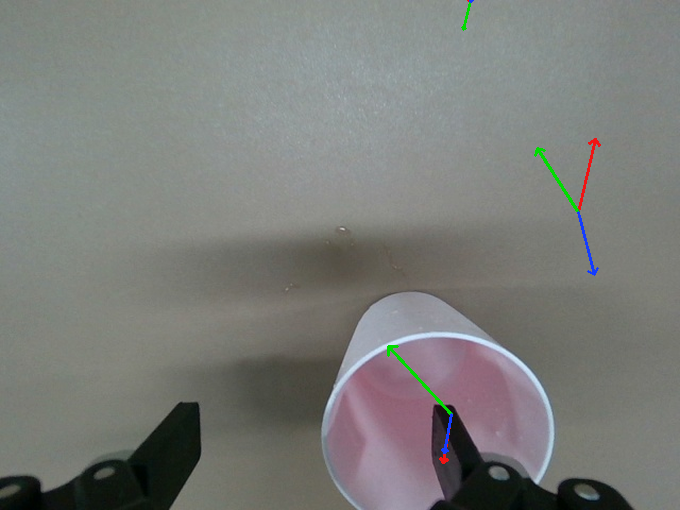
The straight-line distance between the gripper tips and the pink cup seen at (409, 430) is 53 mm.
